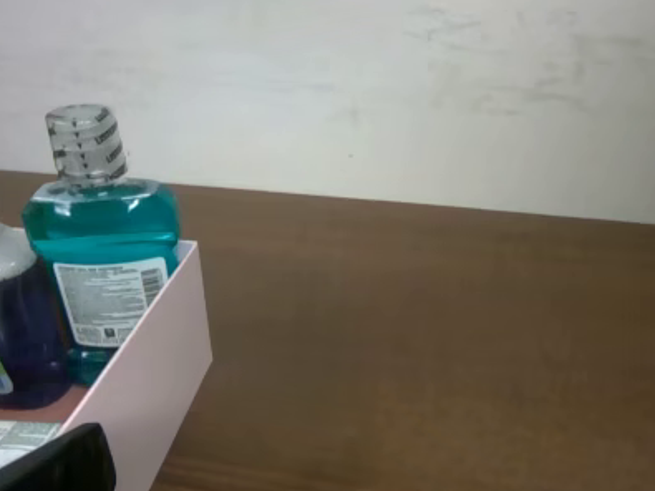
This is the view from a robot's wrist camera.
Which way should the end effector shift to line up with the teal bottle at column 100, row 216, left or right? left
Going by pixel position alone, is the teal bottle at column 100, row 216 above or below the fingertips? above
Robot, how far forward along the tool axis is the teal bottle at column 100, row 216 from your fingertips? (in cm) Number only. 18.8
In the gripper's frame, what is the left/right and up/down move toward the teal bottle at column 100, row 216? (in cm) left 14.1; down 2.6
